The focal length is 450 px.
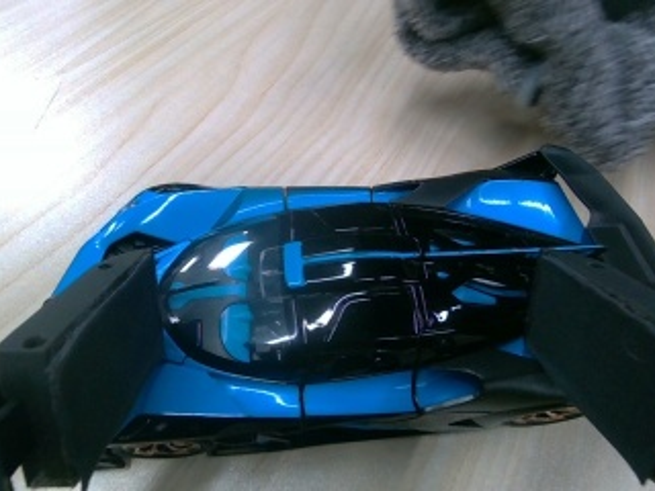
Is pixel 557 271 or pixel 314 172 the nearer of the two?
pixel 557 271

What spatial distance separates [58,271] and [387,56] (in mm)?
166

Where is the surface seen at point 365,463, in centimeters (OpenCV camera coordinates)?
(0.9, 5.4, 10.9)

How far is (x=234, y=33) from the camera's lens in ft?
0.684

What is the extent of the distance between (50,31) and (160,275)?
0.537 feet

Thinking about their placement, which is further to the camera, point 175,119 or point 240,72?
point 240,72

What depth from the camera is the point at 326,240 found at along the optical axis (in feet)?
0.339

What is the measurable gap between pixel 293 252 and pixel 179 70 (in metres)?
0.131

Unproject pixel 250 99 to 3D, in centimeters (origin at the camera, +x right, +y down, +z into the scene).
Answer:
(-3.2, -6.1, 18.3)

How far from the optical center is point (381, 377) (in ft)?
0.319

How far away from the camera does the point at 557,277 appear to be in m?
0.083

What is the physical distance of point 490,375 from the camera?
0.322ft

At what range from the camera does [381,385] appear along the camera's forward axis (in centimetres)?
9.7

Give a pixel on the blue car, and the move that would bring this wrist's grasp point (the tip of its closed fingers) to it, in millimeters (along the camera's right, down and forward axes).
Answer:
[326, 297], offset (-3, 4, -17)

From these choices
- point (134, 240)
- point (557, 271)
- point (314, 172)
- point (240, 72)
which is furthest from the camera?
point (240, 72)

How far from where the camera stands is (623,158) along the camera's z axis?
0.149 meters

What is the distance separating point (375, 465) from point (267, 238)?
0.062m

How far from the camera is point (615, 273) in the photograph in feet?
0.266
